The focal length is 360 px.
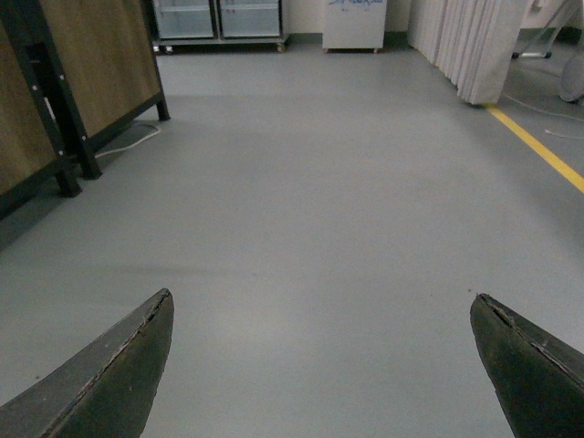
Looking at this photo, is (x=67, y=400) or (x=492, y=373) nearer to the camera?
(x=67, y=400)

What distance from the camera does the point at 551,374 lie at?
0.072 m

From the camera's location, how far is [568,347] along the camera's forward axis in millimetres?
76

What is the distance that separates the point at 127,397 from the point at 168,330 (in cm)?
2.1

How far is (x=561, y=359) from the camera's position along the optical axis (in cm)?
7.1

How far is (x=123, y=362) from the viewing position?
7.4 cm

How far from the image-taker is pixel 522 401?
3.16 inches

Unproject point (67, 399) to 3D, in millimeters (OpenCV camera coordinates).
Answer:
(-39, 30, 62)

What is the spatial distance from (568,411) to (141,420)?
0.089 metres

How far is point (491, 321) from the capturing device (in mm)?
90

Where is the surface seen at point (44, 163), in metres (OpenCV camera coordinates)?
(-0.770, -0.185, 1.117)

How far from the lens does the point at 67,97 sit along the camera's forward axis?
116.9 cm

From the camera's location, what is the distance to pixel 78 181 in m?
1.361

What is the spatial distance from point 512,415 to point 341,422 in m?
0.595

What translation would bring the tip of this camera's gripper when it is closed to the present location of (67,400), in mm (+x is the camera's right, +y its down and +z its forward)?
(-46, 8, -39)

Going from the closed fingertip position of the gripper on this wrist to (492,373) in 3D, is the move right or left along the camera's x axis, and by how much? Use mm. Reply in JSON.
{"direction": "right", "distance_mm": 42}

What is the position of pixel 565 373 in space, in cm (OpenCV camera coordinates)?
(5.2, 2.9, 6.9)

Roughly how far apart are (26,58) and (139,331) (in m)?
1.283

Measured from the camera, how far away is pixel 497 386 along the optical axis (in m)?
0.087

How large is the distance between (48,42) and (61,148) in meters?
0.316
